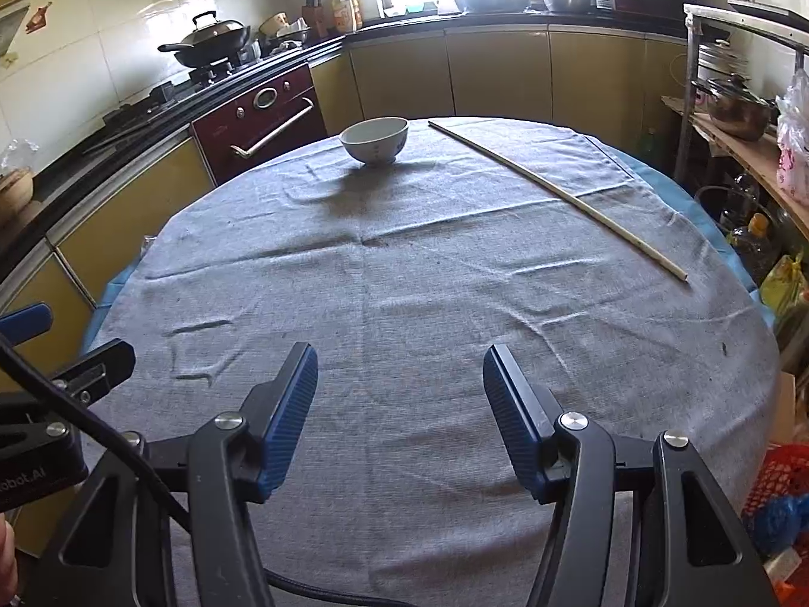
If I push the long thin pale stick @ column 578, row 202 from its right side, will it move toward the centre or away from the centre of the photo?
Toward the centre.

Someone sharing the camera's viewpoint is told to glance toward the long thin pale stick @ column 578, row 202. With 12 o'clock straight ahead, should they glance nearer 3 o'clock or 9 o'clock?
3 o'clock.

